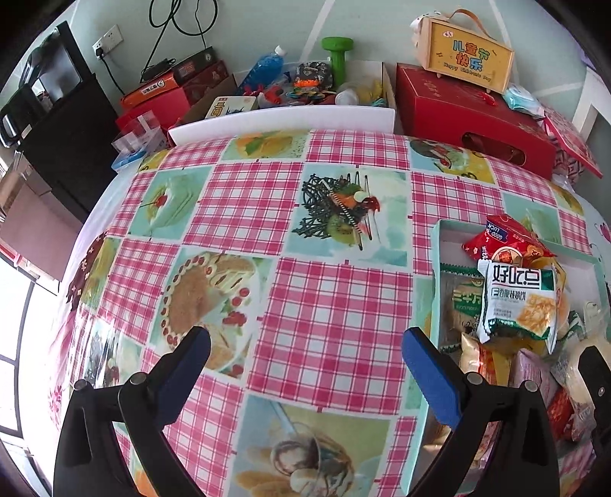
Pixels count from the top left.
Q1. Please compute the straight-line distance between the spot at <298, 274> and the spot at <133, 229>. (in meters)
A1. about 0.259 metres

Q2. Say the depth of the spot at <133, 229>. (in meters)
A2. about 0.275 metres

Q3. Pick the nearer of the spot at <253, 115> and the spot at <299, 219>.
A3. the spot at <299, 219>

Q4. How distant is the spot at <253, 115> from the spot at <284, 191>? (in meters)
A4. about 0.171 metres

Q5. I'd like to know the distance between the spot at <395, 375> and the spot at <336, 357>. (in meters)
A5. about 0.050 metres

